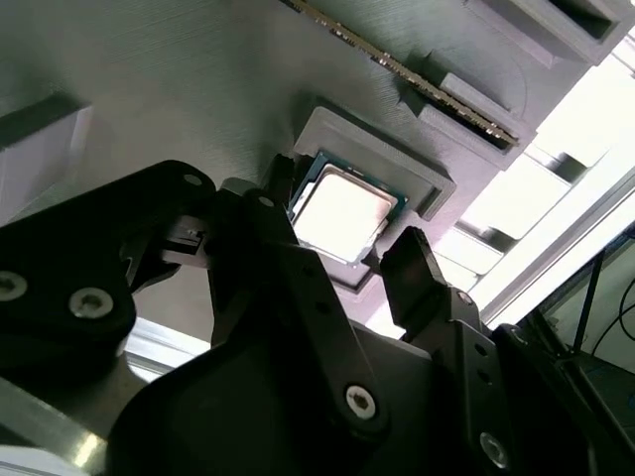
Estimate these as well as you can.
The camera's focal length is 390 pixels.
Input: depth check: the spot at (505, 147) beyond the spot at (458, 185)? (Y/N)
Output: N
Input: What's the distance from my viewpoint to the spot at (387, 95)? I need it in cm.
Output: roughly 13.4 centimeters
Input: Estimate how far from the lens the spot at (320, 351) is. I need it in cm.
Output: roughly 7.0 centimeters
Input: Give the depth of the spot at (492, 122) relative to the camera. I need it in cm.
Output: roughly 11.7 centimeters
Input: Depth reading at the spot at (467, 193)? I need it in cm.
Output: roughly 15.5 centimeters
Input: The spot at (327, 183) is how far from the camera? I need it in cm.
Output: roughly 13.8 centimeters
